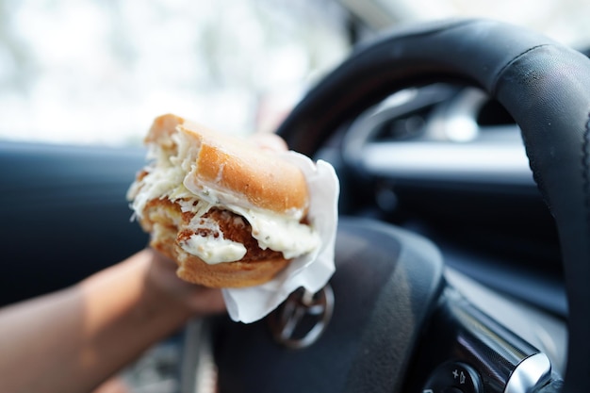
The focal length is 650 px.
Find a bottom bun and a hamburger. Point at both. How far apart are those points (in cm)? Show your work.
Bottom bun: pixel (216, 270), depth ≈ 35.4 cm
Hamburger: pixel (221, 204), depth ≈ 34.0 cm
Offset across the image ≈ 3.6 cm
Depth offset = 35.4 − 34.0 = 1.4 cm
Distance = √(offset across the image² + depth offset²) = √(3.6² + 1.4²) = 3.9 cm
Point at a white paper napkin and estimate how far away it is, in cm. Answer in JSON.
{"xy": [305, 264], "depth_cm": 37.1}
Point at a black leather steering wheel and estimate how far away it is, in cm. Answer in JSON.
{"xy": [402, 260], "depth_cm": 42.1}
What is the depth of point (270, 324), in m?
0.460
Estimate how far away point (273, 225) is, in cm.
34.8
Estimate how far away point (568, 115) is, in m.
0.286
